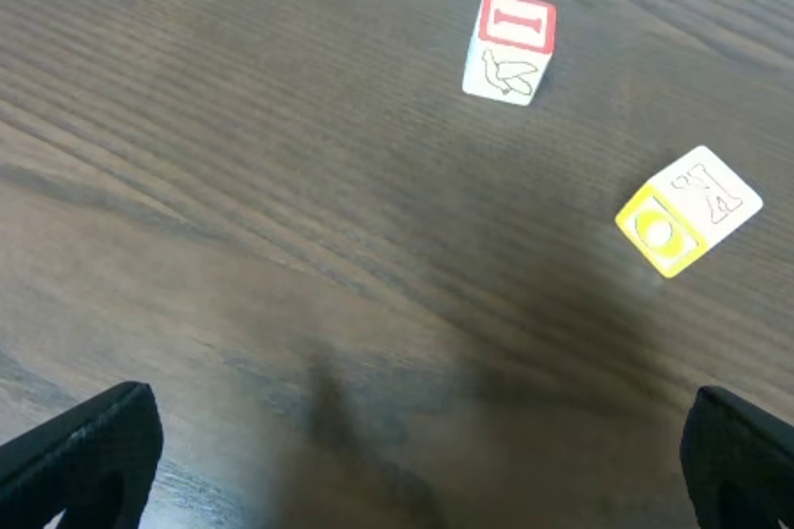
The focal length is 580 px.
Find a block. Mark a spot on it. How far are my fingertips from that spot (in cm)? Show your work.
Where the fingertips would meet: pixel (410, 415), depth ≈ 9.5 cm
Block: pixel (692, 203), depth ≈ 19.0 cm
Ahead = object depth - fingertip depth = 19.0 - 9.5 = 9.5 cm
Right of the fingertips ≈ 9.3 cm
Down from the fingertips ≈ -3.7 cm
Total distance = sqrt(ahead^2 + right^2 + down^2) = sqrt(9.5^2 + 9.3^2 + (-3.7)^2) = 13.8 cm
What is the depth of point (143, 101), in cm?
22.0
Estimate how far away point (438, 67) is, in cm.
24.7
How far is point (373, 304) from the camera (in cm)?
19.2
